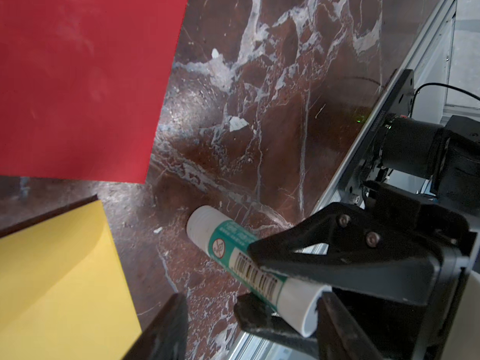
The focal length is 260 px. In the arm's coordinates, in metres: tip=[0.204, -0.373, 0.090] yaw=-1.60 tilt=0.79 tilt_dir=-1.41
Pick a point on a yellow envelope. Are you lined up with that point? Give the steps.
Yellow envelope: at (20, 315)
Where the gripper would land if lowered straight down: (156, 221)
Offset right in the image ≈ -0.063 m
Offset up in the image ≈ -0.015 m
Image right, in the arm's axes = (cos(yaw), sin(yaw)) = (cos(-1.60), sin(-1.60)) = (-0.029, -1.000)
Image up, in the arm's axes = (-sin(yaw), cos(yaw)) = (1.000, -0.029)
Move = offset right × image right + offset up × image up = -0.063 × (-0.029, -1.000) + (-0.015) × (1.000, -0.029) = (-0.013, 0.063) m
Goal = tip + move = (0.204, -0.373) + (-0.013, 0.063) = (0.191, -0.310) m
Distance to move = √((-0.013)² + 0.063²) = 0.064 m
Lined up (within 0.02 m)? 0.064 ≥ 0.02, so no
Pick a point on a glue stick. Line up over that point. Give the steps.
Glue stick: at (224, 240)
Where the gripper would land if lowered straight down: (156, 221)
Offset right in the image ≈ 0.023 m
Offset up in the image ≈ -0.006 m
Image right, in the arm's axes = (cos(yaw), sin(yaw)) = (cos(-1.60), sin(-1.60)) = (-0.029, -1.000)
Image up, in the arm's axes = (-sin(yaw), cos(yaw)) = (1.000, -0.029)
Move = offset right × image right + offset up × image up = 0.023 × (-0.029, -1.000) + (-0.006) × (1.000, -0.029) = (-0.007, -0.023) m
Goal = tip + move = (0.204, -0.373) + (-0.007, -0.023) = (0.197, -0.396) m
Distance to move = √((-0.007)² + (-0.023)²) = 0.024 m
Lined up before moving (within 0.02 m)? 0.024 ≥ 0.02, so no
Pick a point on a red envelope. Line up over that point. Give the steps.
Red envelope: at (32, 24)
Where the gripper would land if lowered straight down: (156, 221)
Offset right in the image ≈ -0.036 m
Offset up in the image ≈ 0.091 m
Image right, in the arm's axes = (cos(yaw), sin(yaw)) = (cos(-1.60), sin(-1.60)) = (-0.029, -1.000)
Image up, in the arm's axes = (-sin(yaw), cos(yaw)) = (1.000, -0.029)
Move = offset right × image right + offset up × image up = -0.036 × (-0.029, -1.000) + 0.091 × (1.000, -0.029) = (0.092, 0.033) m
Goal = tip + move = (0.204, -0.373) + (0.092, 0.033) = (0.296, -0.340) m
Distance to move = √(0.092² + 0.033²) = 0.098 m
Lined up before moving (within 0.02 m)? 0.098 ≥ 0.02, so no
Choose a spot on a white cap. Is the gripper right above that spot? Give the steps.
White cap: at (298, 296)
Where the gripper would land if lowered straight down: (156, 221)
Offset right in the image ≈ 0.023 m
Offset up in the image ≈ -0.008 m
Image right, in the arm's axes = (cos(yaw), sin(yaw)) = (cos(-1.60), sin(-1.60)) = (-0.029, -1.000)
Image up, in the arm's axes = (-sin(yaw), cos(yaw)) = (1.000, -0.029)
Move = offset right × image right + offset up × image up = 0.023 × (-0.029, -1.000) + (-0.008) × (1.000, -0.029) = (-0.009, -0.023) m
Goal = tip + move = (0.204, -0.373) + (-0.009, -0.023) = (0.195, -0.396) m
Distance to move = √((-0.009)² + (-0.023)²) = 0.025 m
Lined up (within 0.02 m)? 0.025 ≥ 0.02, so no
